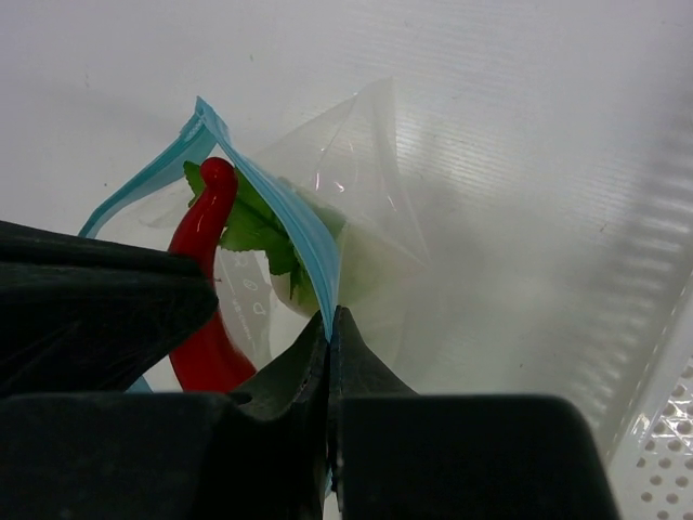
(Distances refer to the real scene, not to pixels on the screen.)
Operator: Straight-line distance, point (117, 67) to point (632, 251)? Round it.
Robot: 42 centimetres
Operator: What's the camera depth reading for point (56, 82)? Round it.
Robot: 40 centimetres
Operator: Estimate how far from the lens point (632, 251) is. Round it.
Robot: 24 centimetres
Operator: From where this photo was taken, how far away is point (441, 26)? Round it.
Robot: 26 centimetres
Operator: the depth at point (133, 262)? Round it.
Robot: 12 centimetres
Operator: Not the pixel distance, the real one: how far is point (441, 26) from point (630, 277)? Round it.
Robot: 19 centimetres
